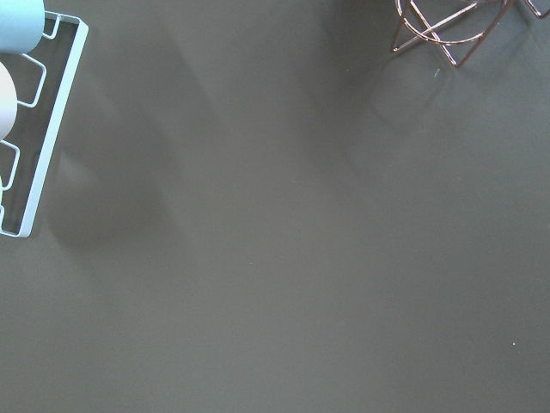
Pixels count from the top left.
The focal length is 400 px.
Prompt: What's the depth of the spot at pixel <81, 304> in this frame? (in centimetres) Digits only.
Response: 38.8

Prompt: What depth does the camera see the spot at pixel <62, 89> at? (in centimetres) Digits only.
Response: 40.7

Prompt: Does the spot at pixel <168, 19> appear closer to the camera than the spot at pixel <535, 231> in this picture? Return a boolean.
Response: False

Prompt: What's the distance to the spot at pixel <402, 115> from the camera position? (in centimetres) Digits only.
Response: 37.1

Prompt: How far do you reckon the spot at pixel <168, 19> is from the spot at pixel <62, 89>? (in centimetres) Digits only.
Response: 13.0

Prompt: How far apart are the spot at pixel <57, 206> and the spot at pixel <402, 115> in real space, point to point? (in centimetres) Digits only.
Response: 34.8

